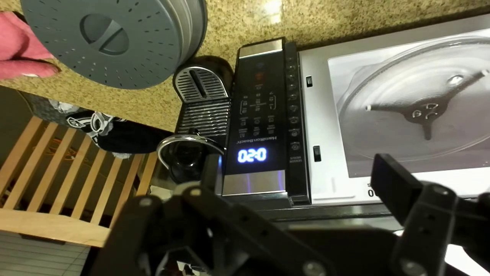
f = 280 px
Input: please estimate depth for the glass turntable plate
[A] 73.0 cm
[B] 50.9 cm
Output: [B] 50.9 cm
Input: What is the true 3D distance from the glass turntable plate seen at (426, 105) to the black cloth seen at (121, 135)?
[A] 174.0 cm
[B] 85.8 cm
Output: [B] 85.8 cm
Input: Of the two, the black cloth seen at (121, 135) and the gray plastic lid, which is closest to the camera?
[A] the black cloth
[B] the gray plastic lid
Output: [B] the gray plastic lid
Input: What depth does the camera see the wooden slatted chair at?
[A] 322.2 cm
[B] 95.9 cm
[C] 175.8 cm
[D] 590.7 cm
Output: [B] 95.9 cm
